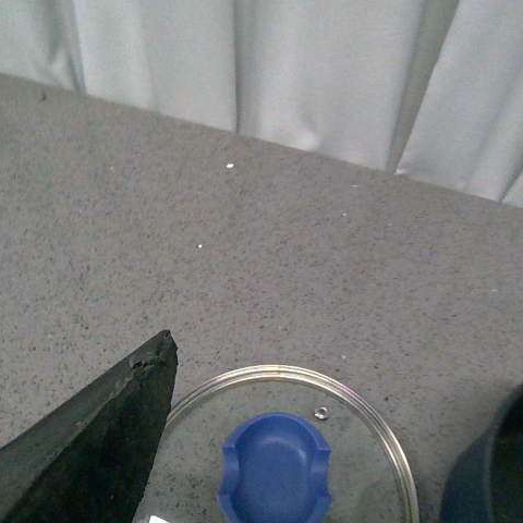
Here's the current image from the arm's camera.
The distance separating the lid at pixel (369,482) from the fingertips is 7.8 inches.
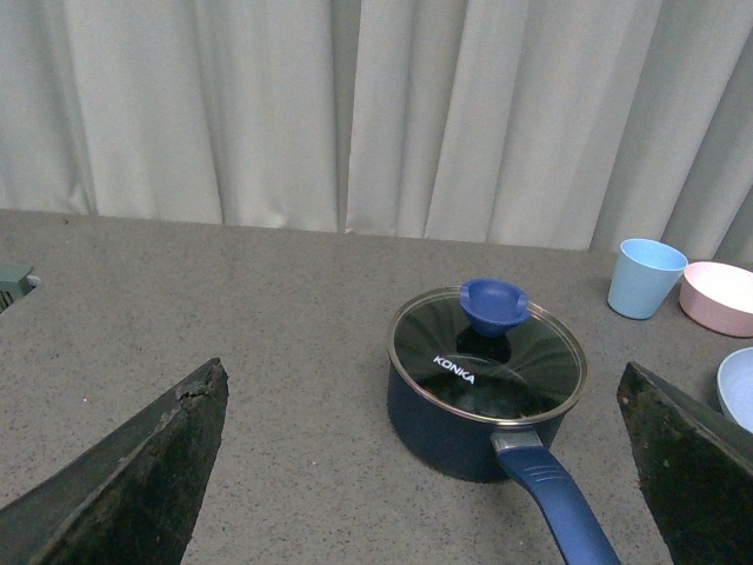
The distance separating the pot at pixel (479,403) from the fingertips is 10.0 inches.
